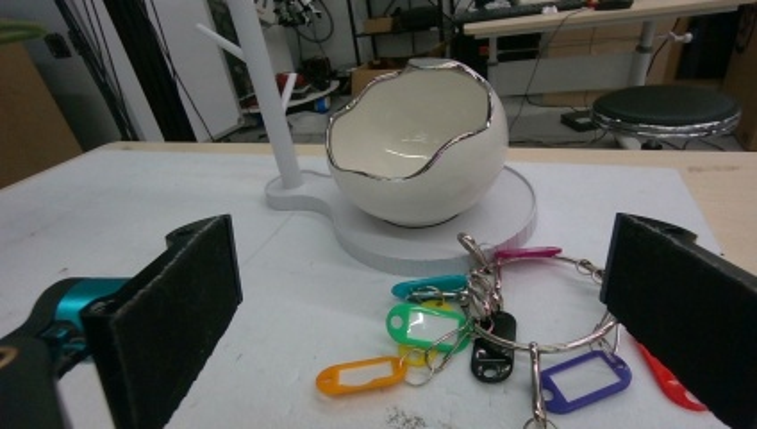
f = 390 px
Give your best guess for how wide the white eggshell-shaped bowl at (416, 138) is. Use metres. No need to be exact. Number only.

0.13

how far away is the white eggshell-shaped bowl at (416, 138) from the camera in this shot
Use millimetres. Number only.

335

